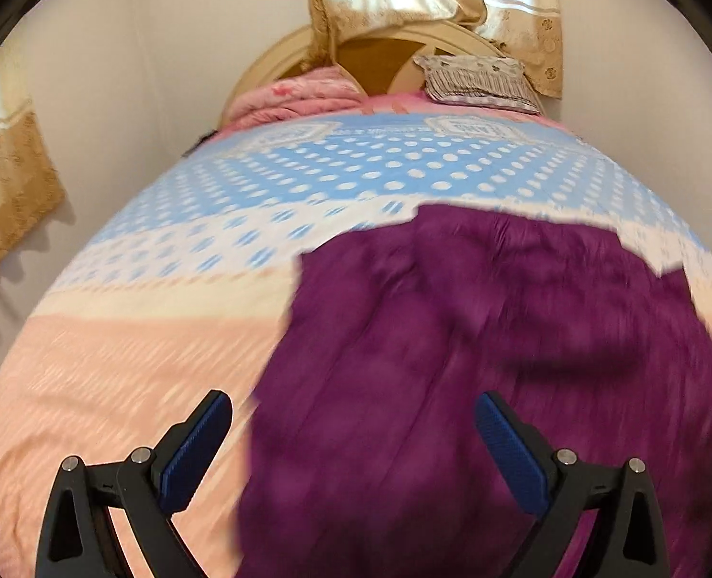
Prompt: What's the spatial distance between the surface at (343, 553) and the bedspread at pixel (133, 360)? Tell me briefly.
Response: Roughly 10.3 inches.

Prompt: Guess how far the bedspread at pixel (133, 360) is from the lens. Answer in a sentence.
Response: I'd estimate 9.0 inches.

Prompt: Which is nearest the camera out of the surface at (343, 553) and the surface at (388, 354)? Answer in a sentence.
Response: The surface at (343, 553) is closer to the camera.

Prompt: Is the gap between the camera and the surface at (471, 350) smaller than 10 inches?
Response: Yes.

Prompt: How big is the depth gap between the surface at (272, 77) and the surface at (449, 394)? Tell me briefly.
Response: 44.5 inches farther.

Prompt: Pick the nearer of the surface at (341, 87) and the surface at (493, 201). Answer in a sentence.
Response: The surface at (493, 201) sits closer.

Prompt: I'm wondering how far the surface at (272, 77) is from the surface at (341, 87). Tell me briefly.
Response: ~23.1 inches

